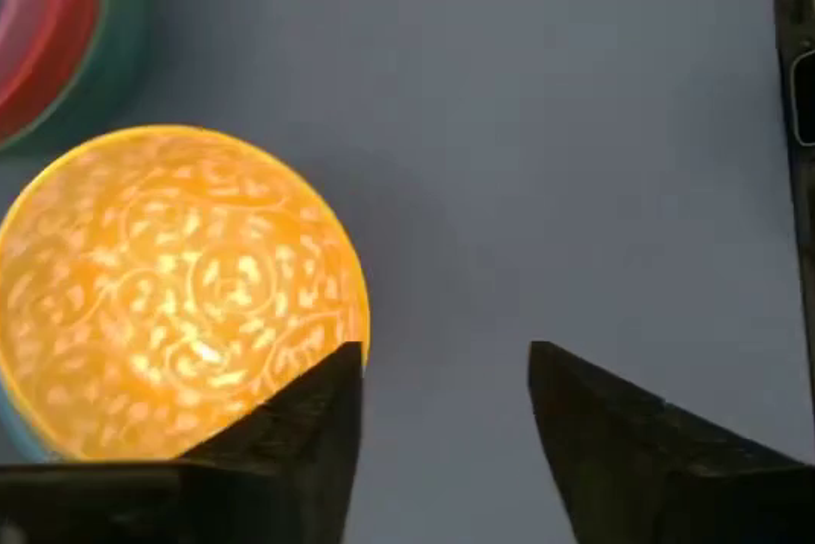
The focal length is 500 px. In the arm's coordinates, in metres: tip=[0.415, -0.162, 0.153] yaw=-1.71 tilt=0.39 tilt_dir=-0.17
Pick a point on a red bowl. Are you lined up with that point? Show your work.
Red bowl: at (26, 93)
Spot straight below the gripper: (418, 327)
Error right in the picture ≈ -0.144 m
Error up in the picture ≈ 0.089 m
Picture right, in the arm's axes = (cos(yaw), sin(yaw)) = (cos(-1.71), sin(-1.71)) = (-0.139, -0.990)
Picture up, in the arm's axes = (-sin(yaw), cos(yaw)) = (0.990, -0.139)
Move = error right * picture right + error up * picture up = -0.144 * (-0.139, -0.990) + 0.089 * (0.990, -0.139) = (0.108, 0.130) m
Goal = tip + move = (0.415, -0.162) + (0.108, 0.130) = (0.523, -0.032) m
Distance to move = sqrt(0.108^2 + 0.130^2) = 0.169 m
Lined up (within 0.02 m)? 0.169 >= 0.02, so no
